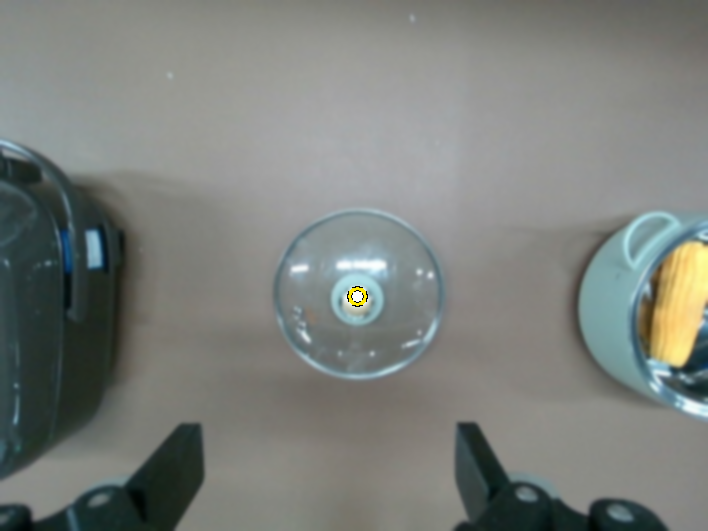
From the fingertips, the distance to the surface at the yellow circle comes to 0.393 metres.
